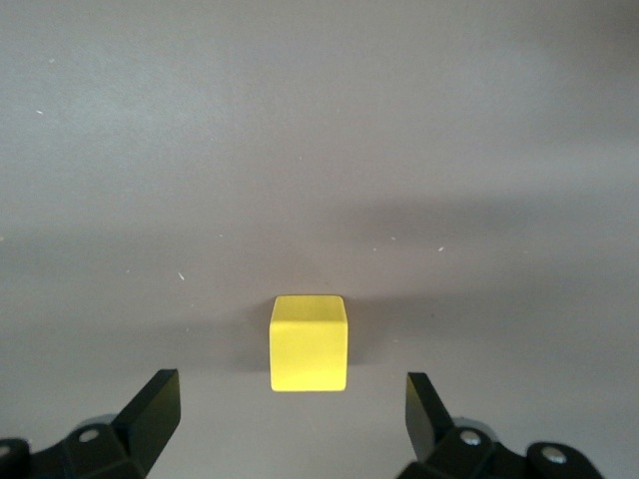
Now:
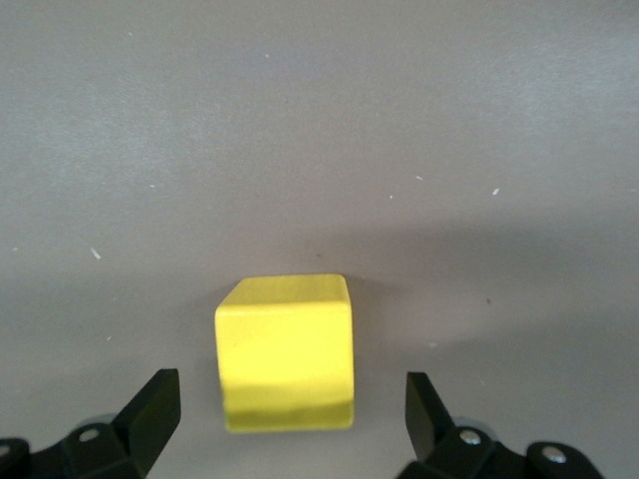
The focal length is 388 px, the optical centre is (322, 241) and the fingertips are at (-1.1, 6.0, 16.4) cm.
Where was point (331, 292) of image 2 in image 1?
[335, 313]
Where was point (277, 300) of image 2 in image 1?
[304, 318]
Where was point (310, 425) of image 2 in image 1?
[321, 389]
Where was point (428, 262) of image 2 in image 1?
[396, 290]
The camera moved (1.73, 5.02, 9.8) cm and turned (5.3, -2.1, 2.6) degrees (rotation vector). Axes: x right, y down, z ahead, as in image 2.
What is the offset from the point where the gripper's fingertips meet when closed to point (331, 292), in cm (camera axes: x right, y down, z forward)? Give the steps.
Match in image 1: (335, 313)
Lens distortion: small
With the camera's turn undone = (335, 313) rotated by (-5.3, 2.1, -2.6) degrees = (354, 350)
Shift in y = 350 − 292 = 58 px
Pixels from centre = 350 − 241 = 109 px
Depth = (focal length × move down − pixels from centre × move ahead) ÷ shift = (388 × 5.02 − 109 × 9.8) ÷ 58 = (1947.76 − 1068.2) ÷ 58 = 879.56 ÷ 58 = 15.2 cm
Right of the camera = (x − centre x) × depth ÷ focal length = (331 − 322) × 15.2 ÷ 388 = 0.4 cm
Down from the camera = (y − centre y) × depth ÷ focal length = (292 − 241) × 15.2 ÷ 388 = 2.0 cm
From the fingertips = (right, down, depth) − fingertips = (0.4, 2.0, 15.2) − (-1.1, 6.0, 16.4) = (1.5, -4.0, -1.2) cm
Between the fingers? no
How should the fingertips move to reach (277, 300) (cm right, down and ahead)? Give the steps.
Match in image 1: (304, 318)
Lens distortion: small
With the camera's turn undone = (304, 318) rotated by (-5.3, 2.1, -2.6) degrees = (322, 356)
Shift in y = 356 − 300 = 56 px
Pixels from centre = 356 − 241 = 115 px
Depth = (focal length × move down − pixels from centre × move ahead) ÷ shift = (388 × 5.02 − 115 × 9.8) ÷ 56 = (1947.76 − 1127) ÷ 56 = 820.76 ÷ 56 = 14.7 cm
Right of the camera = (x − centre x) × depth ÷ focal length = (277 − 322) × 14.7 ÷ 388 = -1.7 cm
Down from the camera = (y − centre y) × depth ÷ focal length = (300 − 241) × 14.7 ÷ 388 = 2.2 cm
From the fingertips = (right, down, depth) − fingertips = (-1.7, 2.2, 14.7) − (-1.1, 6.0, 16.4) = (-0.6, -3.8, -1.7) cm
Between the fingers? no
